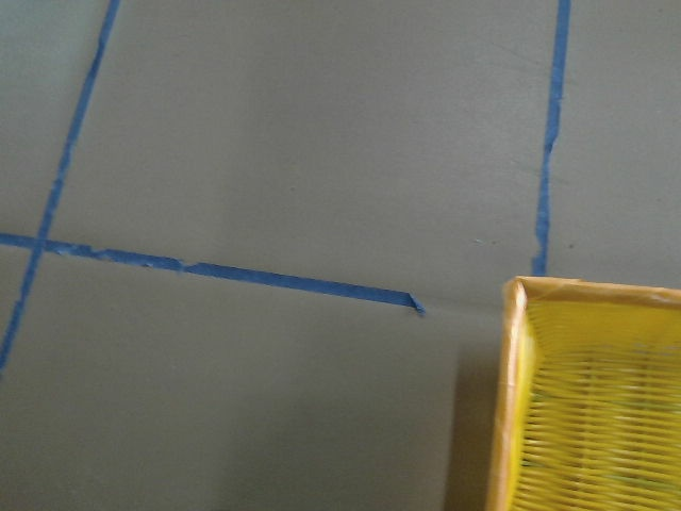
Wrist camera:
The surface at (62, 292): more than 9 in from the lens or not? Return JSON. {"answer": true}
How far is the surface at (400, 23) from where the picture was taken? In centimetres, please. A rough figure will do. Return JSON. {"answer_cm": 42}
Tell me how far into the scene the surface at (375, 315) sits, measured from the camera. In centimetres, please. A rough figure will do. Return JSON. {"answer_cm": 37}
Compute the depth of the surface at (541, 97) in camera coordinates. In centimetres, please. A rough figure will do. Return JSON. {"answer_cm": 39}
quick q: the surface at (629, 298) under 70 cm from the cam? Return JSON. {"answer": true}
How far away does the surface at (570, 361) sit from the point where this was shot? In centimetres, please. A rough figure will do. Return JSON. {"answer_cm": 34}
